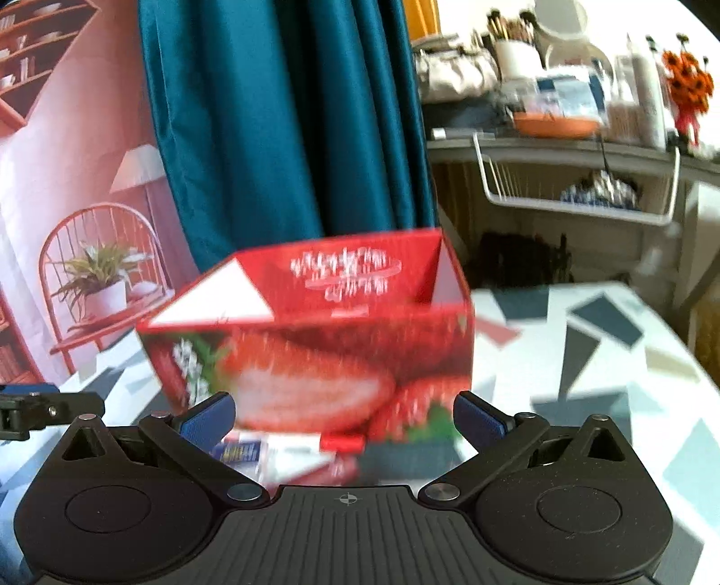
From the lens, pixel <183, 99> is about 40.9 cm away.
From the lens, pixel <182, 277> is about 100.0 cm away.
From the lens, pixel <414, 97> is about 47.1 cm away.
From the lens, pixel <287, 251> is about 45.3 cm away.
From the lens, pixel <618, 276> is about 77.9 cm away.
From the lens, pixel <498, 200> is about 47.9 cm away.
